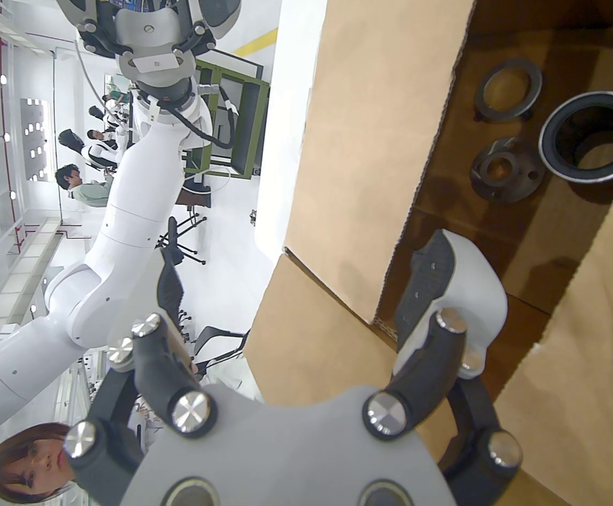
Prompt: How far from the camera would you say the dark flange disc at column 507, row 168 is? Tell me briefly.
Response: Close to 21.1 centimetres.

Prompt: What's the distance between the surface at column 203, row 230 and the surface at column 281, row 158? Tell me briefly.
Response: They're about 298.7 centimetres apart.

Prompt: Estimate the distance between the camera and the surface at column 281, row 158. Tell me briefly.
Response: Somewhere near 52.2 centimetres.

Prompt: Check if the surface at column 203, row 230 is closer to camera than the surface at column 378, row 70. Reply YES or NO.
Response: NO

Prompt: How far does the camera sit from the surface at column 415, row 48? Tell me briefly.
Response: It's roughly 11.1 centimetres from the lens.

